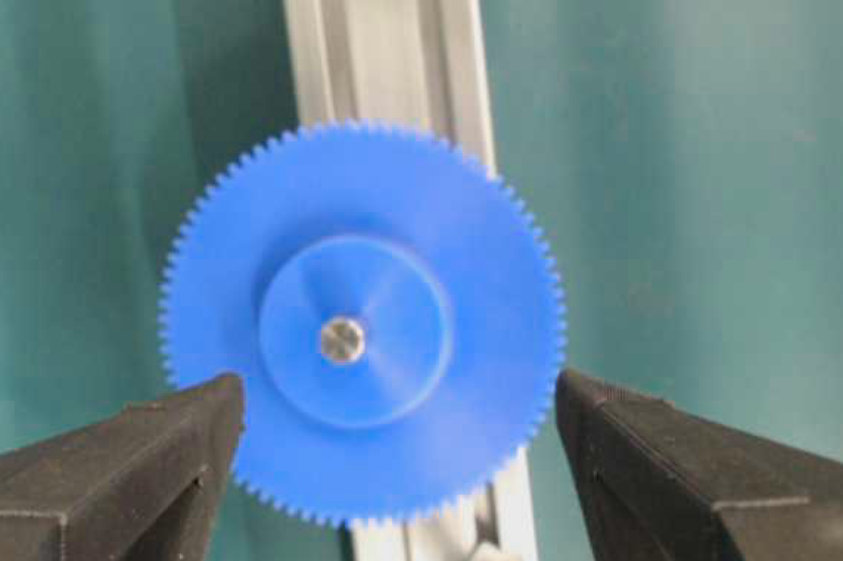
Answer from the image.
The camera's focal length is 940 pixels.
Prompt: Grasp planning: width of the pin, in mm? Use a full sentence.
Response: The width of the pin is 11 mm.

Prompt: Distance, the gear located at (364, 324) to the pin located at (339, 339), in mm? Use a full sentence.
Response: Going straight from the gear to the pin covers 13 mm.

